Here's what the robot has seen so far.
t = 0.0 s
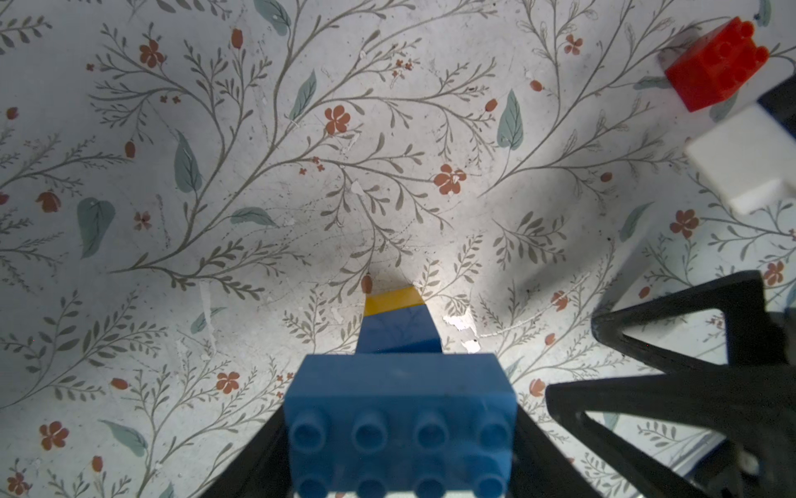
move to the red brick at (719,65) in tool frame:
right 19 cm, up 10 cm, forward 13 cm
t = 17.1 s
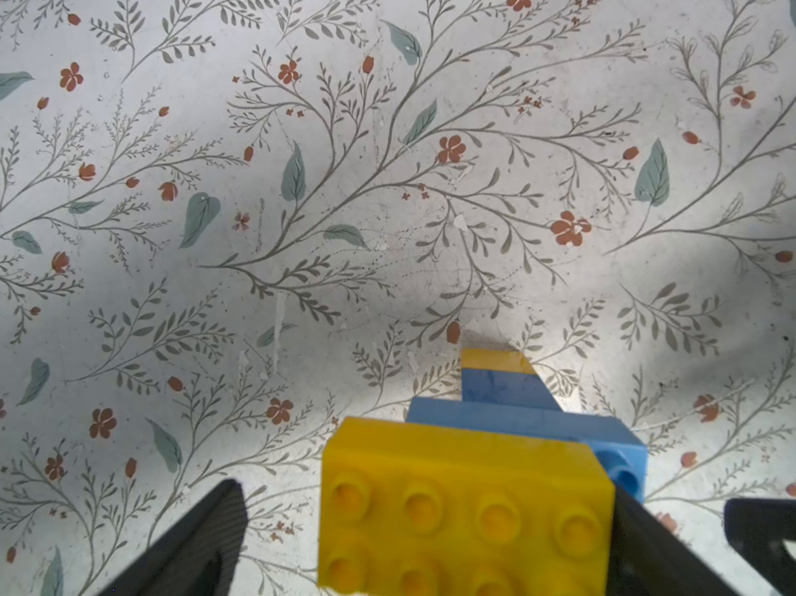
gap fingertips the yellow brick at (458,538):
2 cm
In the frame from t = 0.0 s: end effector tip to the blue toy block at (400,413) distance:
3 cm
